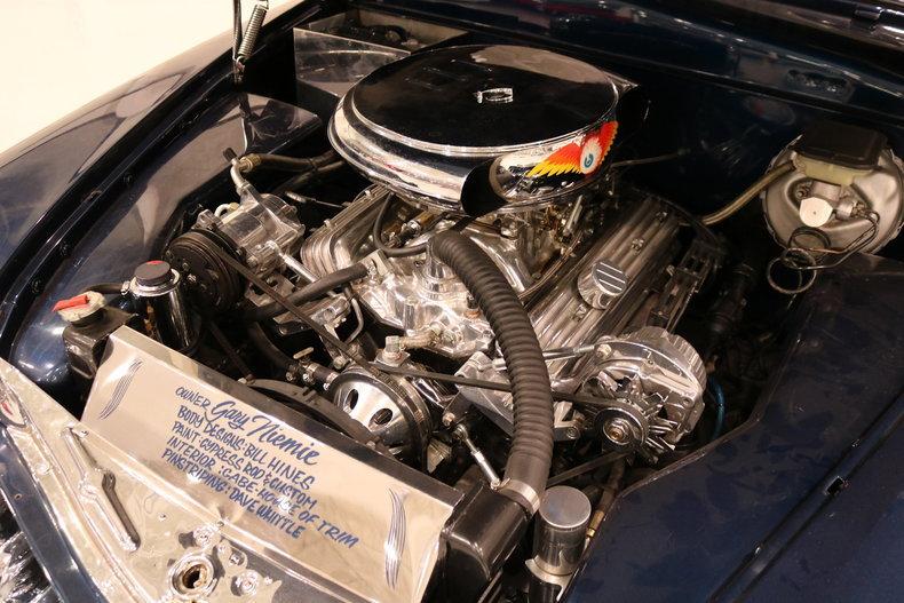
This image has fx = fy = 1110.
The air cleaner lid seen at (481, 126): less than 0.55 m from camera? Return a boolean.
false
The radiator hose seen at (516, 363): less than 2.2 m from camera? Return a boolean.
true
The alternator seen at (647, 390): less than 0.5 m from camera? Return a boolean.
false
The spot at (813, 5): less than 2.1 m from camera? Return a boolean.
true
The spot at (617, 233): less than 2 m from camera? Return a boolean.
true
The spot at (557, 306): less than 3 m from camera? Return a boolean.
true
